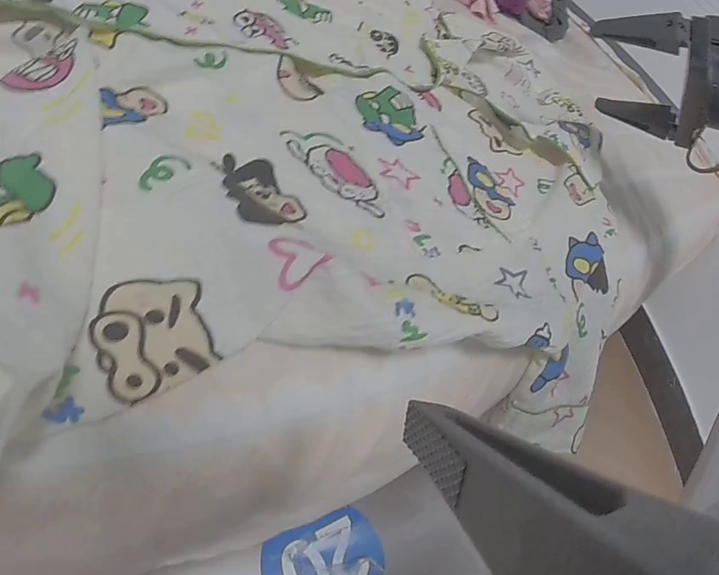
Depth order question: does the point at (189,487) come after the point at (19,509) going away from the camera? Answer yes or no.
Yes.
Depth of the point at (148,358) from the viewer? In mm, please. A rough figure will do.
Approximately 127 millimeters.
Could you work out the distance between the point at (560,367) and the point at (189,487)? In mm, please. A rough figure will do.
Approximately 231 millimeters.
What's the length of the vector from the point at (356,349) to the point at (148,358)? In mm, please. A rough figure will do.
Approximately 86 millimeters.
